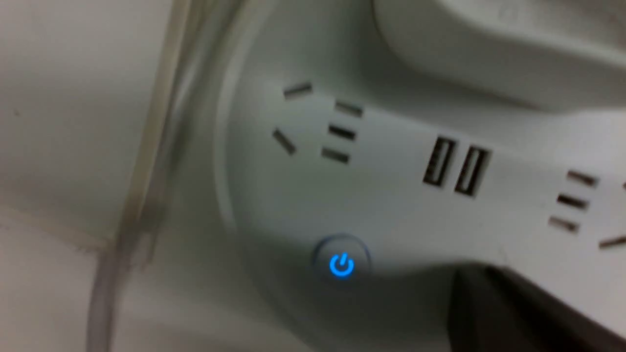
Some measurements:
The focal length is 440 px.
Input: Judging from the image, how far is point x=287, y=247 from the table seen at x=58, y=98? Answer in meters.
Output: The actual distance between point x=287, y=247 and the table seen at x=58, y=98 is close to 0.070m.
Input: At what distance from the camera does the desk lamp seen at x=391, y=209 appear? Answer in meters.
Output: In this image, the depth of the desk lamp seen at x=391, y=209 is roughly 0.119m.
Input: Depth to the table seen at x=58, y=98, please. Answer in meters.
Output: The camera depth at the table seen at x=58, y=98 is 0.113m.
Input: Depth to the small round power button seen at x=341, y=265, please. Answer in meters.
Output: The camera depth at the small round power button seen at x=341, y=265 is 0.122m.
